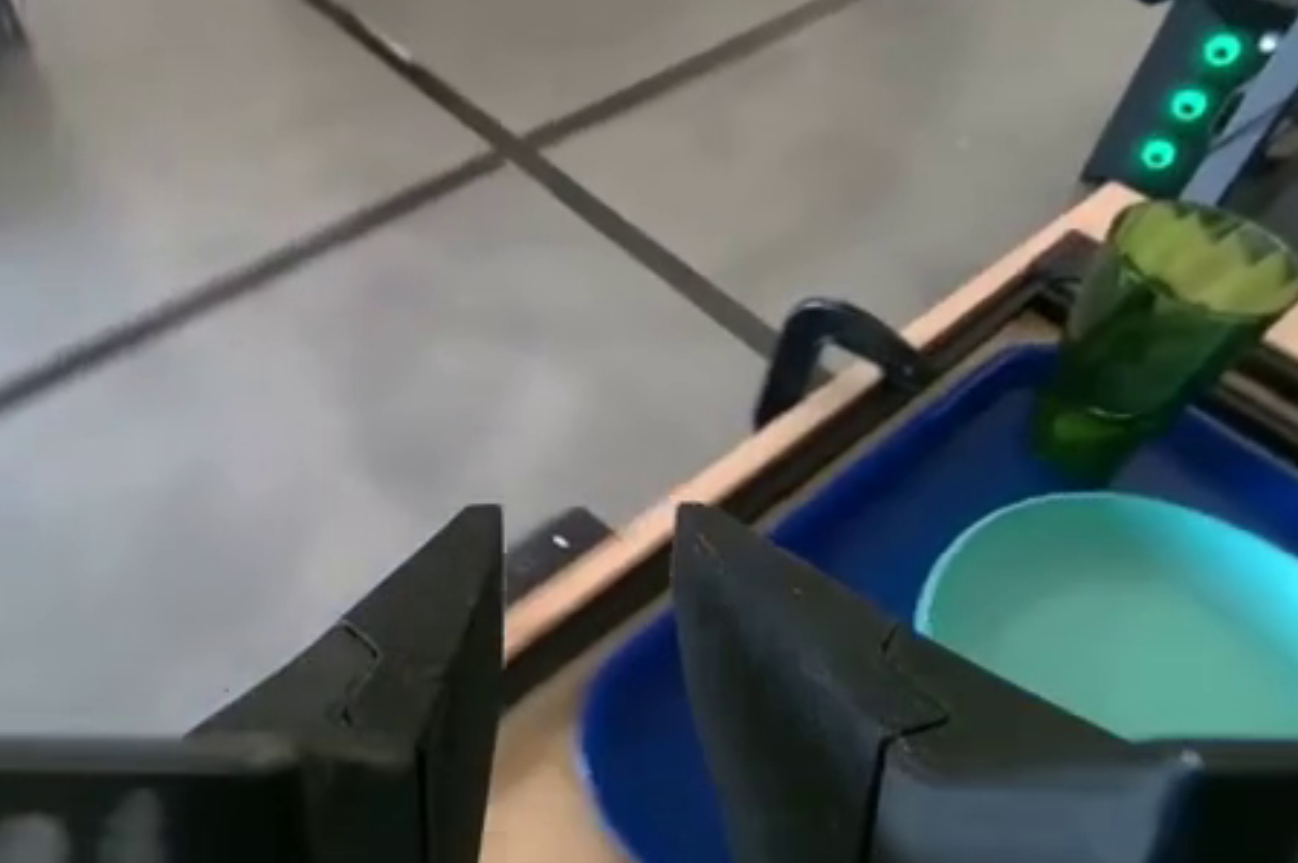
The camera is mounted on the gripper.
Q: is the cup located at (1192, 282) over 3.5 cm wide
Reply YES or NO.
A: YES.
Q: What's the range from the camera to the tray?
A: About 56.8 cm.
